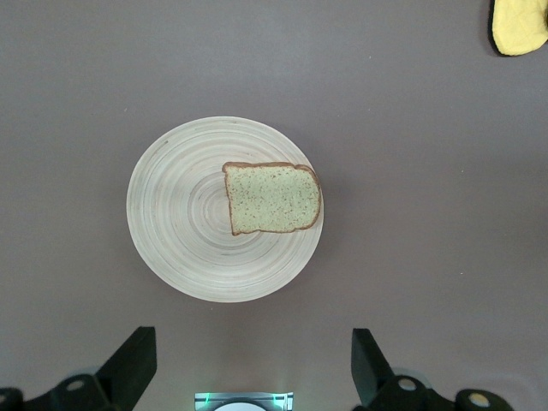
Q1. If I wanted my jaws lined up with the bread @ <275, 197>, how far would I slide sideways, in centimeters? Return JSON. Count right as positive.
A1. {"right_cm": 0.8}

Q2. Compute the lateral displacement of the plate @ <177, 200> from the center of the fingertips. Measure in centimeters. Return JSON. Count right as positive.
A2. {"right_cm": -14.7}

Q3. How far in the gripper's pointing direction does the bread @ <275, 197> lie beyond the fingertips, in centimeters? Return JSON.
A3. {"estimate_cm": 34.3}

Q4. By how much should the gripper move forward to bring its tips level with the plate @ <177, 200>, in centimeters? Return JSON.
A4. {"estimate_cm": 36.4}

